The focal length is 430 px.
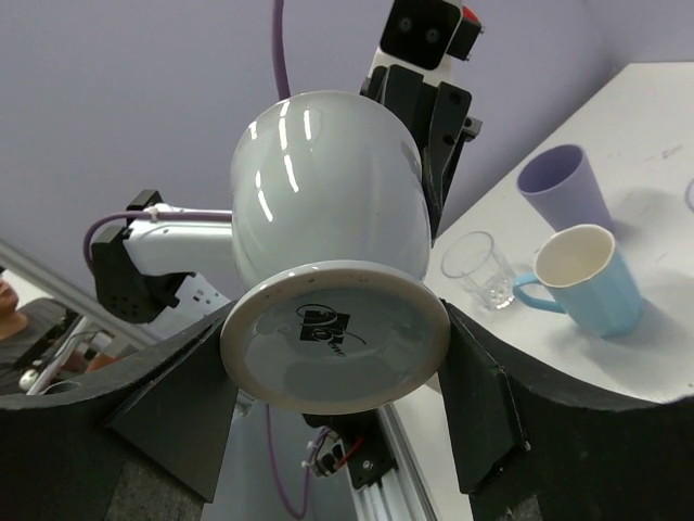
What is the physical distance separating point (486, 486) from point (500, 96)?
840 mm

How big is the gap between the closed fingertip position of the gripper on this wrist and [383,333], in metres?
0.031

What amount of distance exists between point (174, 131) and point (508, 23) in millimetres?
618

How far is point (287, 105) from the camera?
0.166 m

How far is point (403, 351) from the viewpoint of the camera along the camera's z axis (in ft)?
0.411

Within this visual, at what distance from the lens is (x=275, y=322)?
0.117 metres

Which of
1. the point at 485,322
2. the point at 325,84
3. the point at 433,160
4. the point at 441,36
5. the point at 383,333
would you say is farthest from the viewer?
the point at 325,84

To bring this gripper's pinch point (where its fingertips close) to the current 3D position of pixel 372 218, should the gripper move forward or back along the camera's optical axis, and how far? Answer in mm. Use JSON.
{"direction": "back", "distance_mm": 19}

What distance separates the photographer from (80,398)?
6.7 cm

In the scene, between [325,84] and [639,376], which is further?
[325,84]

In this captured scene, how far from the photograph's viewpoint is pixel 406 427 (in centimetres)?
58.8

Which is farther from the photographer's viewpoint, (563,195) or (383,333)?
(563,195)

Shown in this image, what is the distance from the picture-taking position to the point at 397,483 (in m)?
0.534

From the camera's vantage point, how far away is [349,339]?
4.83 inches

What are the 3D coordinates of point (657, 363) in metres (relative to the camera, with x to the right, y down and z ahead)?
(0.302, 0.104, 0.420)

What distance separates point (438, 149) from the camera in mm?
227

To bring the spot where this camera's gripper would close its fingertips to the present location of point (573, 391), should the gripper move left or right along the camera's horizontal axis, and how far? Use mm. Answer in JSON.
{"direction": "right", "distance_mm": 43}

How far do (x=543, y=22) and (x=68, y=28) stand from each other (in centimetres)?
79.1

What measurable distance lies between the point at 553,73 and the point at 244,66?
0.578 meters

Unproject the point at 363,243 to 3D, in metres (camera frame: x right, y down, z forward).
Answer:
(0.002, -0.004, 0.124)

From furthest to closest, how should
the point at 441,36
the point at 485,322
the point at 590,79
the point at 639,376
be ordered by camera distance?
the point at 590,79, the point at 485,322, the point at 639,376, the point at 441,36

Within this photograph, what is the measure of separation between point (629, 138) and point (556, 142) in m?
0.138

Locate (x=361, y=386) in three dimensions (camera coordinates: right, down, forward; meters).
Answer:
(0.002, 0.040, 0.132)

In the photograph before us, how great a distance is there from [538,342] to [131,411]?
1.757 ft

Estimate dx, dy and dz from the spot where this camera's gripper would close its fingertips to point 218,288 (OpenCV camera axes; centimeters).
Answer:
(-25.8, 3.9, 66.6)

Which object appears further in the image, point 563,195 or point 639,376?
point 563,195

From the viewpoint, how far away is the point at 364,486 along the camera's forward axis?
0.562 meters
